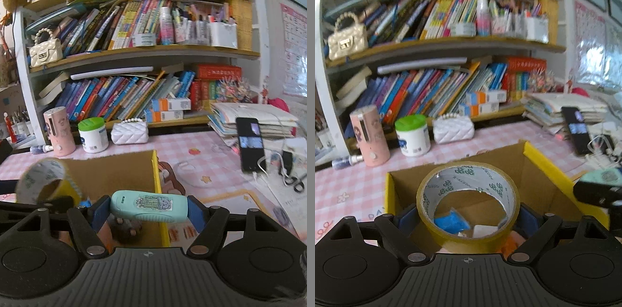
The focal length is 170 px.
Would you say the phone located at (250, 143) sits under 30cm away from the camera? Return a boolean.
false
how far is the sticker located at (148, 206) from the phone located at (250, 143) in real life
[centimeters] A rough figure will do.
41cm
depth check: the sticker located at (148, 206) vs the surface at (46, 154), which is farther
the surface at (46, 154)
